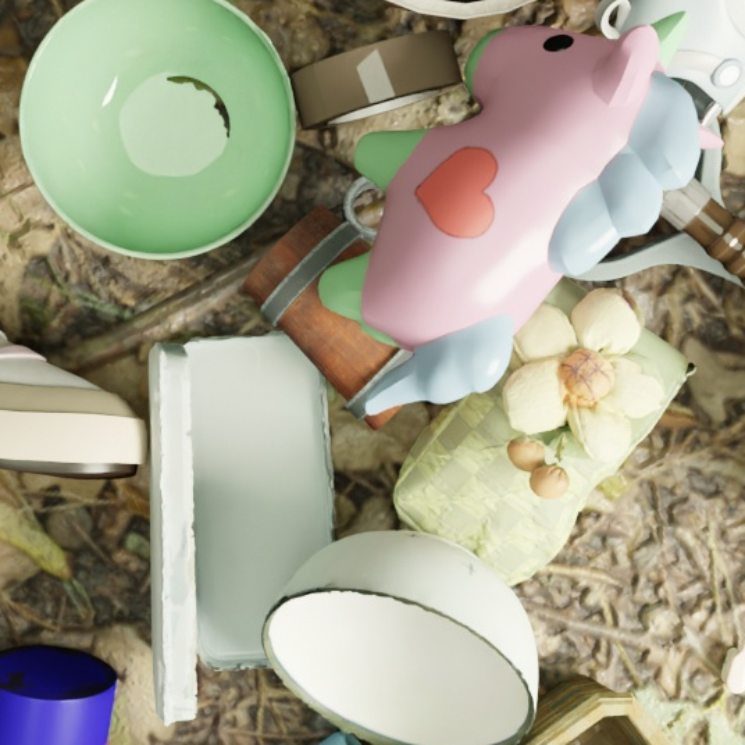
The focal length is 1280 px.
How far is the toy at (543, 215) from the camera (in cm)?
63.1
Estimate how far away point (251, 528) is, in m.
0.670
